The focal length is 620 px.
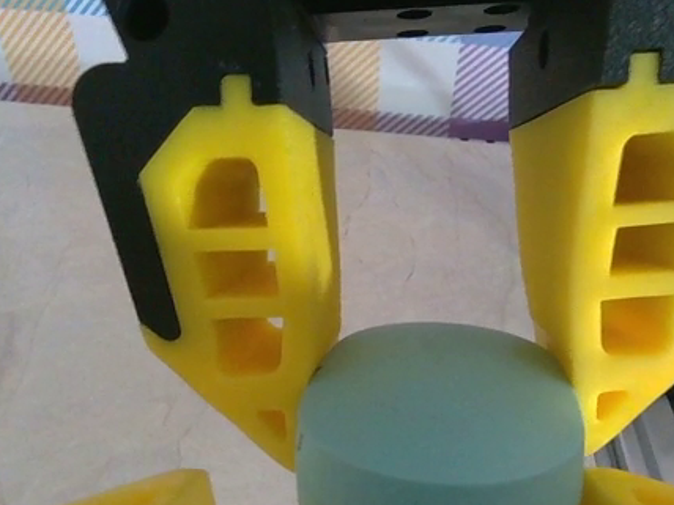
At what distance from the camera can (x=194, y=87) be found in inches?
2.97

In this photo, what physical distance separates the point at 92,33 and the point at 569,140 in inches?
29.74

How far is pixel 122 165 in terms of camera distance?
0.080 metres

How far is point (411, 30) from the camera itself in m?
0.120

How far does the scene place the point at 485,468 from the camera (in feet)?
0.222

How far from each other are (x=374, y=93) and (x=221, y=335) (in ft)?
2.198

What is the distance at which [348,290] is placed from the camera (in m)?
0.469

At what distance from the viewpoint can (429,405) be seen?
0.259 feet

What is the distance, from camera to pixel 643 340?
0.088 metres

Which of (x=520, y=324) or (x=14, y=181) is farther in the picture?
(x=14, y=181)

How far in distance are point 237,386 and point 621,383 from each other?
5.7cm

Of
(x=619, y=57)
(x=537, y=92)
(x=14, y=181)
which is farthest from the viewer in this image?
(x=14, y=181)

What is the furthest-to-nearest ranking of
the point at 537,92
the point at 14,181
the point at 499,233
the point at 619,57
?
1. the point at 14,181
2. the point at 499,233
3. the point at 537,92
4. the point at 619,57

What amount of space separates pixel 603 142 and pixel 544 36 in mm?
26

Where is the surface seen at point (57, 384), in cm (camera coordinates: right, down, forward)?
(-17.4, 8.3, 39.8)

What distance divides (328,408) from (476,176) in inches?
21.67

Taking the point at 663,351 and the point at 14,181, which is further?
the point at 14,181

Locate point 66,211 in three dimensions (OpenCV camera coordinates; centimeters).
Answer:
(-22.8, -3.4, 54.5)

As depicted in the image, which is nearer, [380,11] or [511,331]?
[380,11]

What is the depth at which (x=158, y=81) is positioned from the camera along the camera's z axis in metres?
0.075

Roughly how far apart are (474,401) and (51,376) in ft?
1.259

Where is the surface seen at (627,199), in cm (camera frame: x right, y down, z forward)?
(3.9, -0.7, 8.0)

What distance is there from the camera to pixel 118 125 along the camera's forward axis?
0.255 feet
